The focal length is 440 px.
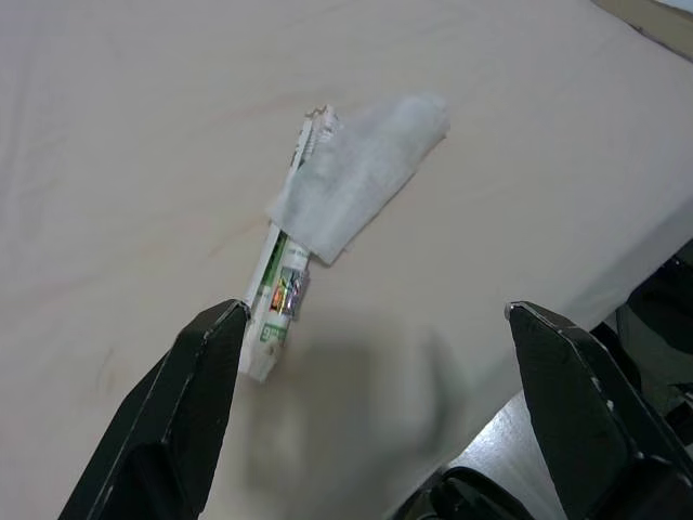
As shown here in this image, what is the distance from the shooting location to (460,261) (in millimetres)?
223

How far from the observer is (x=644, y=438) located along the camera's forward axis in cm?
6.4

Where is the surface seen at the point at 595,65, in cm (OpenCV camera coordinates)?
(14.2, -11.2, 24.9)

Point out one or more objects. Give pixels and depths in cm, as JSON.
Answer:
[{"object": "small torn wrapper", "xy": [276, 309], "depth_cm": 22.6}, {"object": "crumpled white tissue", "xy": [357, 179], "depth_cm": 24.5}]

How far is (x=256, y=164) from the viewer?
25.7cm

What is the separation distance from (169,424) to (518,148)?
22.6 cm

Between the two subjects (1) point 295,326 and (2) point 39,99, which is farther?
(2) point 39,99

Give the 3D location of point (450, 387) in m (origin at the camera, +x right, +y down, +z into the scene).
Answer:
(0.050, 0.062, 0.213)

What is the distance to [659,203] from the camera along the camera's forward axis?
0.225 metres

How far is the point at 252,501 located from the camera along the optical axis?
0.208m

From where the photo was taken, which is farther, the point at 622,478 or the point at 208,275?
the point at 208,275

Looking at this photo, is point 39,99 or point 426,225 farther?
point 39,99

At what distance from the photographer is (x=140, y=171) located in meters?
0.272

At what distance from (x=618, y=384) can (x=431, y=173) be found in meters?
0.181

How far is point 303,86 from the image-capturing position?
27.5 centimetres

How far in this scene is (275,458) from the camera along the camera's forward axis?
209 mm

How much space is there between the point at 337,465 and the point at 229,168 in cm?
17.4

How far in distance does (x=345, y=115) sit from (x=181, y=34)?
0.148m
